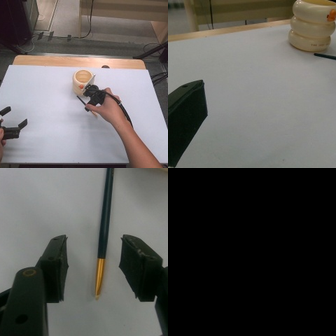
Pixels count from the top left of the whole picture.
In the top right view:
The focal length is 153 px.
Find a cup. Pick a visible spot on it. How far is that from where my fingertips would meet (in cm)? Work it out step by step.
Where the fingertips would meet: pixel (278, 86), depth ≈ 11.2 cm
Cup: pixel (315, 24), depth ≈ 31.6 cm
Forward = object depth - fingertip depth = 31.6 - 11.2 = 20.4 cm
Right of the fingertips ≈ 9.4 cm
Down from the fingertips ≈ -12.7 cm
Total distance = √(forward² + right² + down²) = √(20.4² + 9.4² + (-12.7)²) = 25.8 cm
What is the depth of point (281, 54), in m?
0.337
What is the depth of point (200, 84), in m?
0.088
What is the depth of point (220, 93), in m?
0.229
